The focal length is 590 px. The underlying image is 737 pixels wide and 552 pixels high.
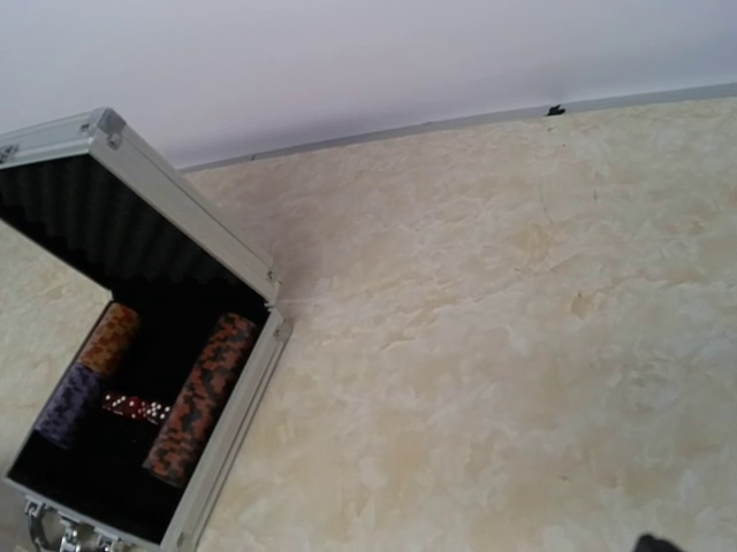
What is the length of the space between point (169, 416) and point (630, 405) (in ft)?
1.04

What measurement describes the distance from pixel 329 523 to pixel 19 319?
1.683ft

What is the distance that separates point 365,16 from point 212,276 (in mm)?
302

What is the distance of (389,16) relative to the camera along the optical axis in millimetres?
550

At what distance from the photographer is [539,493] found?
0.33 metres

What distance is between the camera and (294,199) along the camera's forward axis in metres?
0.61

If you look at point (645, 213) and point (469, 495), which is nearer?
point (469, 495)

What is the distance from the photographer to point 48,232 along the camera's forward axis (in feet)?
1.46

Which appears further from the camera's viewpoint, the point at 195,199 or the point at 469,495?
the point at 195,199

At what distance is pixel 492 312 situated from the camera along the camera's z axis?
432 millimetres

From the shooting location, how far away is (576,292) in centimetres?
41.6

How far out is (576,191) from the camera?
481 mm

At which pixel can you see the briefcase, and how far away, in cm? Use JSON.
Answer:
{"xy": [115, 380], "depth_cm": 50.2}

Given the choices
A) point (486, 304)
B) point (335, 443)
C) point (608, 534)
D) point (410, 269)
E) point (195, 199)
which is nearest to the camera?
point (608, 534)

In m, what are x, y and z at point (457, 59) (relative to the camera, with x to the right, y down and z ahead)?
(0.096, -0.222, 0.574)

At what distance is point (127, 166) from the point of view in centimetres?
32.7

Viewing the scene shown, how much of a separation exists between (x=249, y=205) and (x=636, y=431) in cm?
45.4

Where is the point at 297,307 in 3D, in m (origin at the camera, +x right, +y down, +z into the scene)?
(-0.057, 0.027, 0.507)
